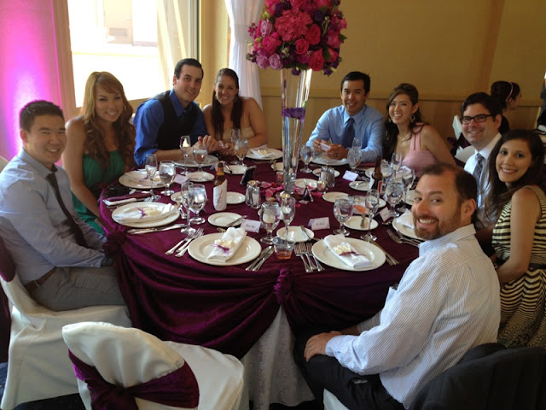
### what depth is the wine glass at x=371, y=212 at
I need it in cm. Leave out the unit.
223

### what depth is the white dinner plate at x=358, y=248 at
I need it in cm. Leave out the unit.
207

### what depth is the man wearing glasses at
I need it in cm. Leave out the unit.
291

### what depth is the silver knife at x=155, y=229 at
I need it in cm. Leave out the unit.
215

